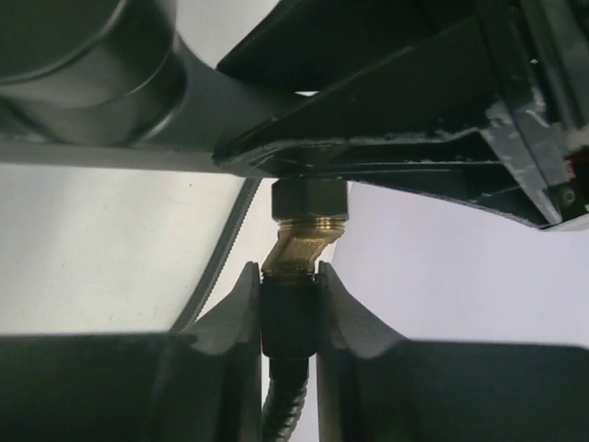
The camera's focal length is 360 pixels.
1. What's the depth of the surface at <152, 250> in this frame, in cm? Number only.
27.1
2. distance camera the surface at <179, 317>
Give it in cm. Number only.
32.4
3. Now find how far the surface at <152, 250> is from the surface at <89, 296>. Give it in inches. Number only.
2.1
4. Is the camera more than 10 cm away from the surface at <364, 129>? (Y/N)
N.
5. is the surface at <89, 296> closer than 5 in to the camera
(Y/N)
N.
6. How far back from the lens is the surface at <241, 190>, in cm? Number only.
35.2
